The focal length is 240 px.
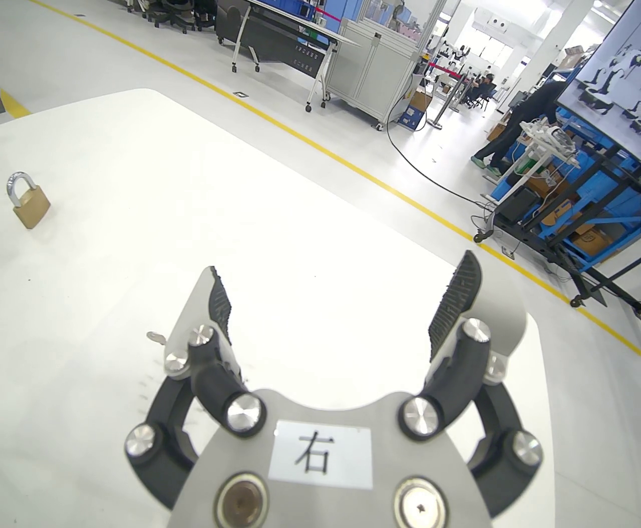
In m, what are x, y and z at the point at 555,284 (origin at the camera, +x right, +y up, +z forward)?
(1.974, -0.291, 1.963)

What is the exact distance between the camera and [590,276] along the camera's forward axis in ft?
7.222

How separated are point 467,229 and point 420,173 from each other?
0.827 metres

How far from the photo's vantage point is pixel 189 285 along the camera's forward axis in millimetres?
284

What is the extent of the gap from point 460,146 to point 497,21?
143.92 inches

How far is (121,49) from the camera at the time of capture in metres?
2.415

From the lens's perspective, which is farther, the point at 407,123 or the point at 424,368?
the point at 407,123

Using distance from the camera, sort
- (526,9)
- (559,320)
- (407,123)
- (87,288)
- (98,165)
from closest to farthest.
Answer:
(87,288), (98,165), (559,320), (407,123), (526,9)

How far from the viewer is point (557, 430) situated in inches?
42.56

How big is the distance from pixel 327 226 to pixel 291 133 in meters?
2.132

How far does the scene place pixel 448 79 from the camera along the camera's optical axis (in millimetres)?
4424

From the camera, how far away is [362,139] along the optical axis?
2.638m

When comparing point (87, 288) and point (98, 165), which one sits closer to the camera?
point (87, 288)

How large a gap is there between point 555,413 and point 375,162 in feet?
7.408

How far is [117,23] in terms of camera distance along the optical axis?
116.65 inches

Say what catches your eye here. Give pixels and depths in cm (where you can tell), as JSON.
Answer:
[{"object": "padlock", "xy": [29, 202]}, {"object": "key", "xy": [156, 336], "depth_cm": 23.8}]

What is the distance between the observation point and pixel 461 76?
4340 mm

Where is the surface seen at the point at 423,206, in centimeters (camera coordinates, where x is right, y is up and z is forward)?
(87.4, 39.7, 212.2)
